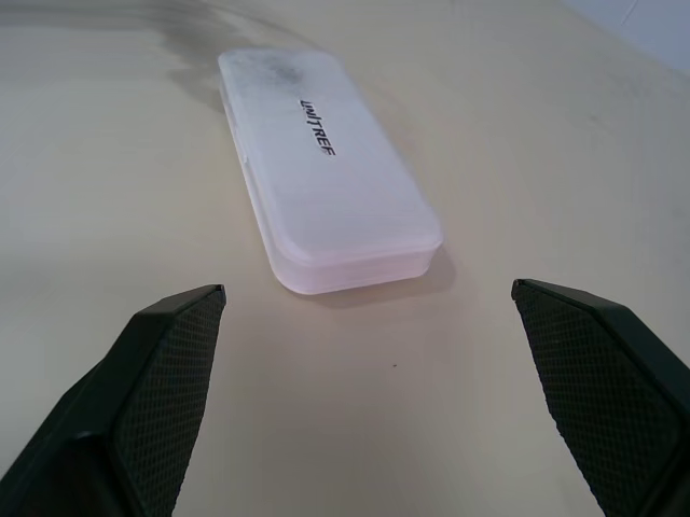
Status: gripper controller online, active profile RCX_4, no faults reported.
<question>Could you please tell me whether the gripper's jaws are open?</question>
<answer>Yes, they are open.</answer>
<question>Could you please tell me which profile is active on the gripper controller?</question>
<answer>The active profile is RCX_4.</answer>
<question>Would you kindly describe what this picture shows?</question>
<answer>A pale, rounded rectangular case with dark lettering rests on a light-coloured surface, with two dark textured gripper fingers in the foreground.</answer>
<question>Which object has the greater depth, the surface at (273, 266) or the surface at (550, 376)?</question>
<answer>The surface at (273, 266)</answer>
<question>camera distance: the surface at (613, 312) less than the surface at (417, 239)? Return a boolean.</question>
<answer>True</answer>
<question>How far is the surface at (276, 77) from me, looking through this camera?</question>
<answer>Around 22.8 cm</answer>
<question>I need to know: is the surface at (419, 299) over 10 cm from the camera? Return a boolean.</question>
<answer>True</answer>
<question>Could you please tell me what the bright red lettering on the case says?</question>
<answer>The lettering is black, not red; it appears to say UNITREE.</answer>
